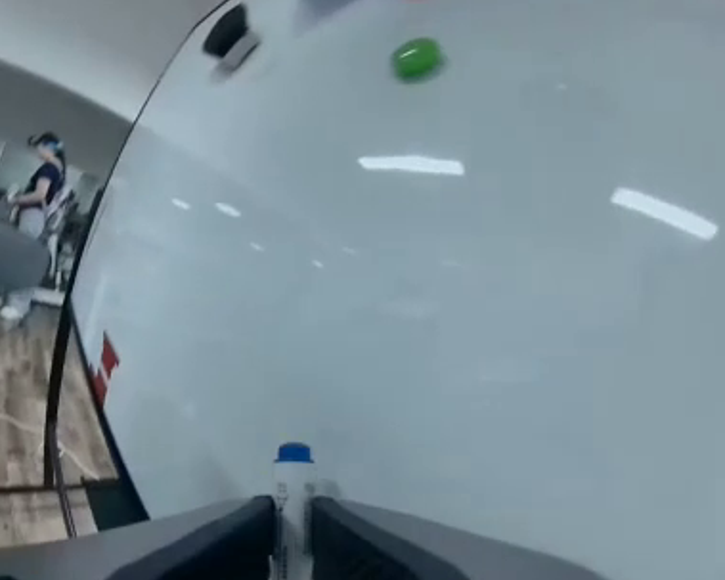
Q1. i need the depth for point (226, 240)
(in millimeters) Roughly is fine.
A1. around 206 mm

Q2. Work out how far point (282, 268) is from the camera's viewpoint. (in millimeters) Roughly is fine.
A2. around 168 mm

Q3. Depth of point (109, 351) from the viewer? (in millimeters) Roughly is fine.
A3. around 288 mm

Q4. How much farther away does point (131, 489) sit than point (354, 437)? (in millimeters) Roughly is fine.
A4. around 68 mm

Q5. Depth reading at point (421, 420)? (in millimeters) Roughly is fine.
A5. around 108 mm

Q6. Could you work out the distance between point (559, 389) and point (226, 240)? (in millimeters) Roughly is fine.
A6. around 217 mm

Q7. In this picture, how far from the camera is point (559, 389)? (in millimeters) Roughly is fine.
A7. around 91 mm

